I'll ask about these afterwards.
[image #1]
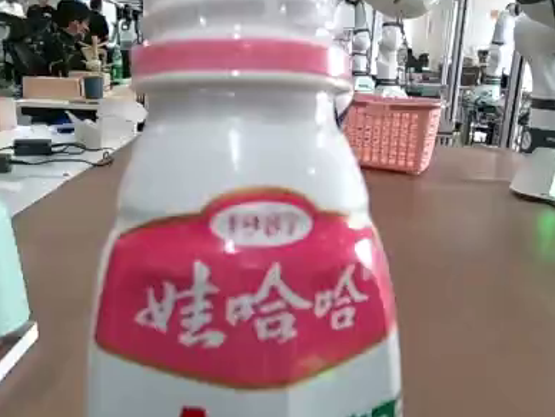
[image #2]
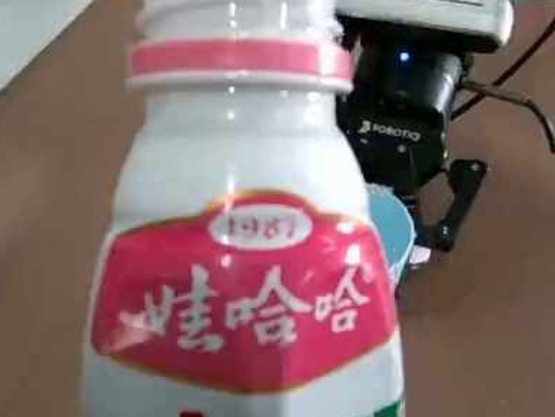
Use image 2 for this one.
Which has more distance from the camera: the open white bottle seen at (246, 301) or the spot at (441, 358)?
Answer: the spot at (441, 358)
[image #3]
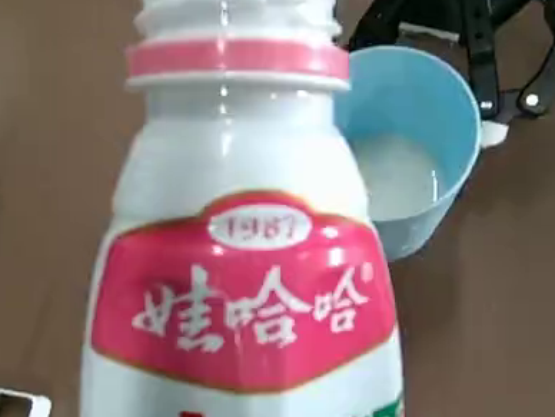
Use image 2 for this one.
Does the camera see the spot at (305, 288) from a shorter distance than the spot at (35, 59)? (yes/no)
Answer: Yes
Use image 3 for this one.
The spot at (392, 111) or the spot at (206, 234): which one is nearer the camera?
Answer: Pretty sure it's the spot at (206, 234).
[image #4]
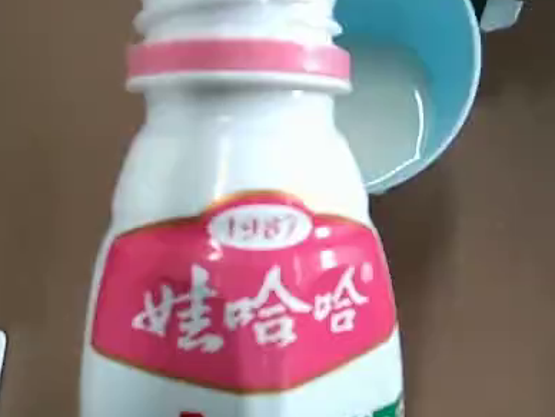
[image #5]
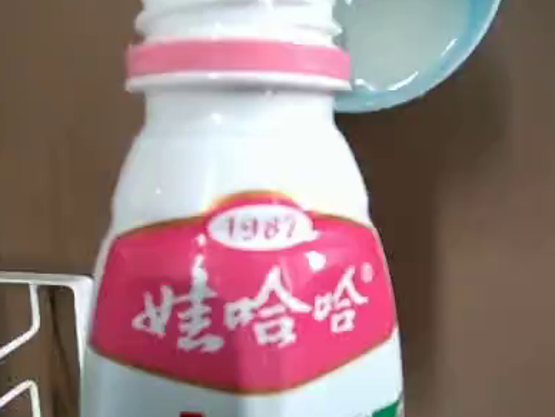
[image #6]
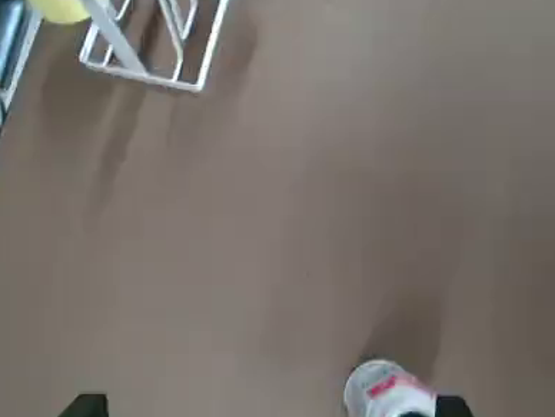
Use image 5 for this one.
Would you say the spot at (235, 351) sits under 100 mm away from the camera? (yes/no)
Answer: Yes
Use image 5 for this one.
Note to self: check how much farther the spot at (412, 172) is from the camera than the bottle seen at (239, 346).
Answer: Just about 142 mm.
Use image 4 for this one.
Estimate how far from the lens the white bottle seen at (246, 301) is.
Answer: Roughly 82 mm from the viewpoint.
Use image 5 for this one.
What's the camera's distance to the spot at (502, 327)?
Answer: Close to 221 mm.
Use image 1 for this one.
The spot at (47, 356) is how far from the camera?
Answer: Roughly 497 mm.
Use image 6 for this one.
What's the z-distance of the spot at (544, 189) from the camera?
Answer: Roughly 547 mm.
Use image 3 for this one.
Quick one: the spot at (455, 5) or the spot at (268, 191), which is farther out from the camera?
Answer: I'd go with the spot at (455, 5).
